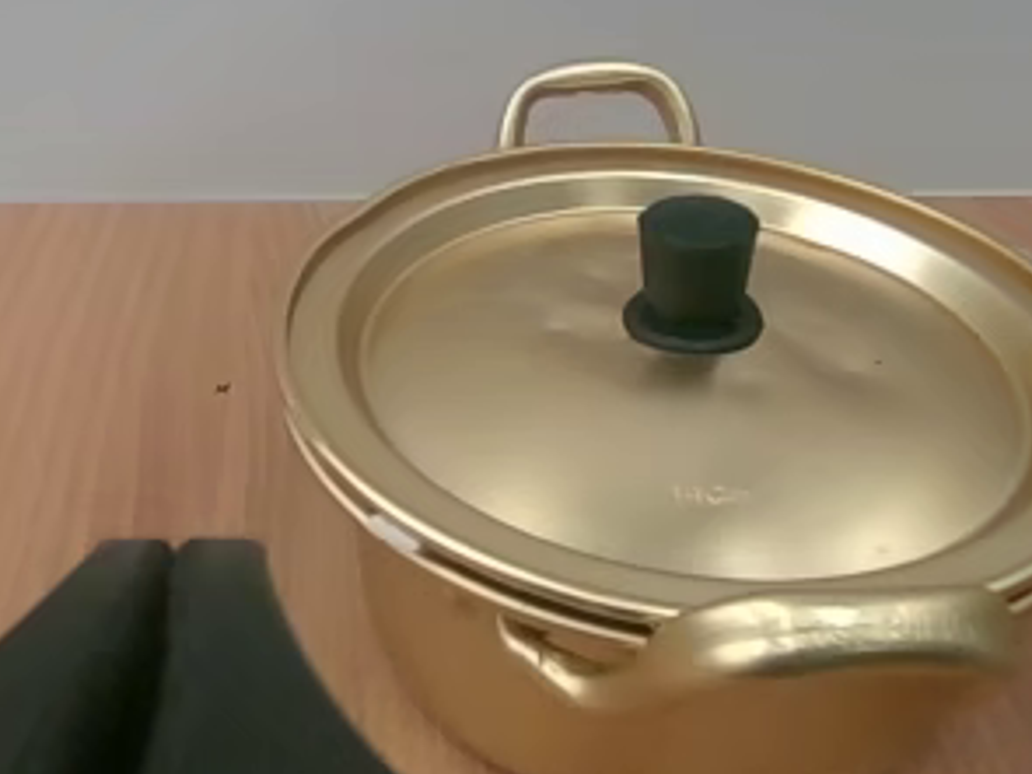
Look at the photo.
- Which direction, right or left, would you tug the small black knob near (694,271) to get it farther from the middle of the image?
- right
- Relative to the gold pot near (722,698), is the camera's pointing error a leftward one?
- yes
